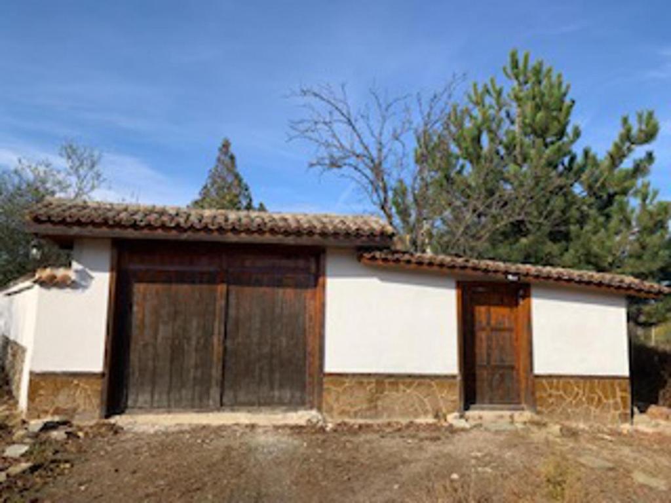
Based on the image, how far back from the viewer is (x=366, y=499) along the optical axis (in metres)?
4.65

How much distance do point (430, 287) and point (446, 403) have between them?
187 cm

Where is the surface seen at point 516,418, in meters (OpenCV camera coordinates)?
(2.90, 2.67, 7.73)

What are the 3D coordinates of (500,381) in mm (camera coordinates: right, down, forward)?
(2833, 2227, 8258)

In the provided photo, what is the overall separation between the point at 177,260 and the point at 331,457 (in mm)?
3859

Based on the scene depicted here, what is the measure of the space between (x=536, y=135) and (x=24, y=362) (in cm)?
1212

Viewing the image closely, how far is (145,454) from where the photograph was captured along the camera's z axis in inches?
227

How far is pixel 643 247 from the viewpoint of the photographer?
36.5 feet

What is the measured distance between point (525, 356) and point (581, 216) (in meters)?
5.68

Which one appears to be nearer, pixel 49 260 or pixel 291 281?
pixel 291 281

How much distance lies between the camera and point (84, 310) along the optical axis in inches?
281

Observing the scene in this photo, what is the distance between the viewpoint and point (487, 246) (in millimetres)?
13172

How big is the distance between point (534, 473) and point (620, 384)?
3752 millimetres

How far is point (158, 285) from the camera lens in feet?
24.9

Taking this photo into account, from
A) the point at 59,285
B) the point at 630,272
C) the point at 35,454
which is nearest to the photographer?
the point at 35,454

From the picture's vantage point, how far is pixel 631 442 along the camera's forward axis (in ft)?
23.2

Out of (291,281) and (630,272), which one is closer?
(291,281)

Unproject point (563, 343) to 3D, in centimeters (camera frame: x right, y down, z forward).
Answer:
(383, 155, 809)

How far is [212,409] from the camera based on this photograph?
7438 mm

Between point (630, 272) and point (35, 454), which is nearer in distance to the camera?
point (35, 454)

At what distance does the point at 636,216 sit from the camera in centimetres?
1123

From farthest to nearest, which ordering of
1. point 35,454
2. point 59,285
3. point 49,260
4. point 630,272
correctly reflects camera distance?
point 49,260, point 630,272, point 59,285, point 35,454

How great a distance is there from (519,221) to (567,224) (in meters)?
1.19
